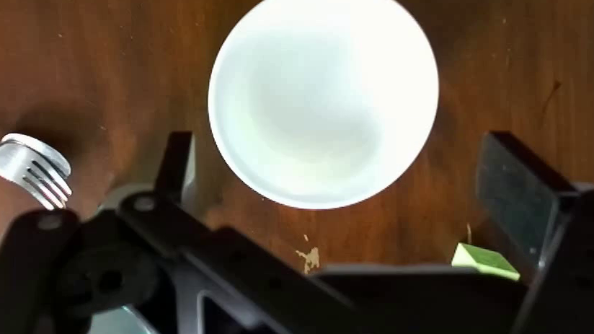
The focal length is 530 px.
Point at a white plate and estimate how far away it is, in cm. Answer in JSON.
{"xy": [323, 79], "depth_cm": 35.7}
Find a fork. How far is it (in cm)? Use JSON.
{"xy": [21, 166], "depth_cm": 37.4}
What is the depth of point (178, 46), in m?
0.361
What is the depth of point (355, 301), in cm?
8.4
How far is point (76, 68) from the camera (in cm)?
36.5
